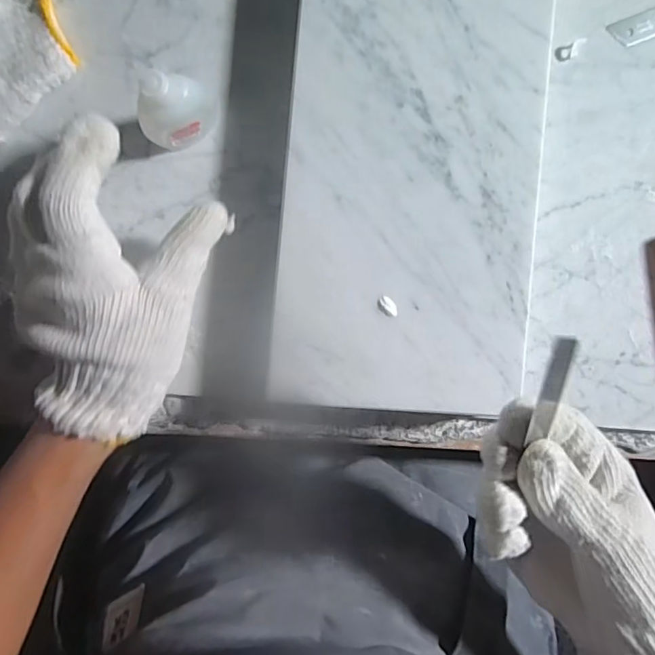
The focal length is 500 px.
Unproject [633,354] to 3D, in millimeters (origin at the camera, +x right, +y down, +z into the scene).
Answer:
(212, 18, 339)

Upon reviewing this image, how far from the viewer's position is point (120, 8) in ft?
1.00

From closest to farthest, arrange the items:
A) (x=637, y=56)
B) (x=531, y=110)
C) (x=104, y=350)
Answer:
(x=104, y=350) < (x=531, y=110) < (x=637, y=56)

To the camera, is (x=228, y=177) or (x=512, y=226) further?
(x=228, y=177)

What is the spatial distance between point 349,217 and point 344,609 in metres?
0.22

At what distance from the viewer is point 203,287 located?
326 mm

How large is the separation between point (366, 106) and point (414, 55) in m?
0.04

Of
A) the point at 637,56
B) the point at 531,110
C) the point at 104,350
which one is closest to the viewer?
the point at 104,350

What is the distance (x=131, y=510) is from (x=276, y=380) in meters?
0.19

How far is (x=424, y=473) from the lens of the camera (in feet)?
1.34

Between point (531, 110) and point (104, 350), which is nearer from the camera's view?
point (104, 350)

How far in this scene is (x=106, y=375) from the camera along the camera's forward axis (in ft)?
0.86

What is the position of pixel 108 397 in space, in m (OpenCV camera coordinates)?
(-0.110, 0.034, 0.266)

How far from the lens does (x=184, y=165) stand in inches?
12.59

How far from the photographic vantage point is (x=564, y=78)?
0.32 m

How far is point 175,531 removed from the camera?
373 millimetres

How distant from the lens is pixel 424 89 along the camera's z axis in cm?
27.9

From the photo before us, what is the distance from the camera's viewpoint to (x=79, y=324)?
0.25 meters

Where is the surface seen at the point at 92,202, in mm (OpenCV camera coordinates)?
(-111, -60, 239)

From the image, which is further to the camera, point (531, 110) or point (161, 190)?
point (161, 190)

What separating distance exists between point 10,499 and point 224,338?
13.6 centimetres

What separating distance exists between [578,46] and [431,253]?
186mm

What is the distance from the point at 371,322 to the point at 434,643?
18.0cm
